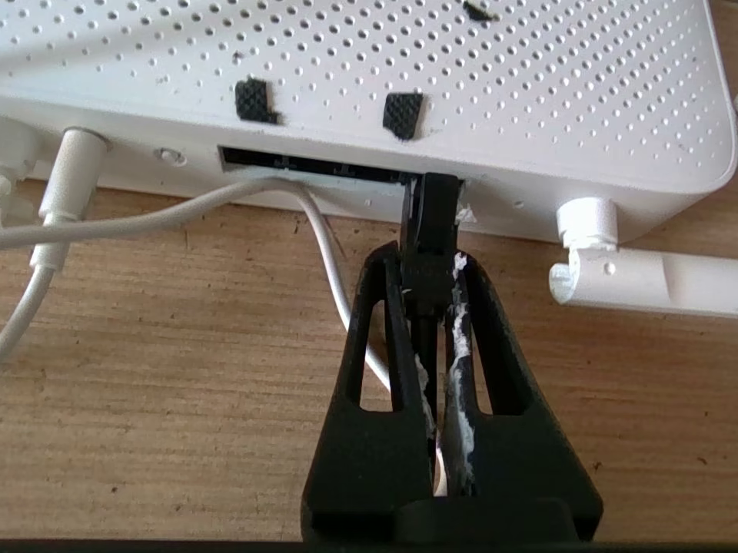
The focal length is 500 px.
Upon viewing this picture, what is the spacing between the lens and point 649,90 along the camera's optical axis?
0.385 feet

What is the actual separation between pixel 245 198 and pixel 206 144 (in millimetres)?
22

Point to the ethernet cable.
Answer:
(430, 223)

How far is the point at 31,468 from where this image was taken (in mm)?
103

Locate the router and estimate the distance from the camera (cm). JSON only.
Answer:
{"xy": [362, 77], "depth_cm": 10.5}

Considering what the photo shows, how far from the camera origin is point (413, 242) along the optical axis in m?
0.11

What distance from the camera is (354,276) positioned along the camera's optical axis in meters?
0.13

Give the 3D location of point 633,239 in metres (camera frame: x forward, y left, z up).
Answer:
(0.139, -0.075, 0.011)

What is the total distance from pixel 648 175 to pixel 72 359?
0.14 metres

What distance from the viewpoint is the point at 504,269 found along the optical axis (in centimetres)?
13.6

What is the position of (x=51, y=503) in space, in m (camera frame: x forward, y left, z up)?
(0.101, 0.065, -0.047)

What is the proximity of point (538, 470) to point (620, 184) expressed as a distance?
68 millimetres

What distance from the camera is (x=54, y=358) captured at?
11.0cm

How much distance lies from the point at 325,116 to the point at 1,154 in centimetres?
6.4

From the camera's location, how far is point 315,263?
12.7cm

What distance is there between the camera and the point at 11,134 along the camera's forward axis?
10.0 cm
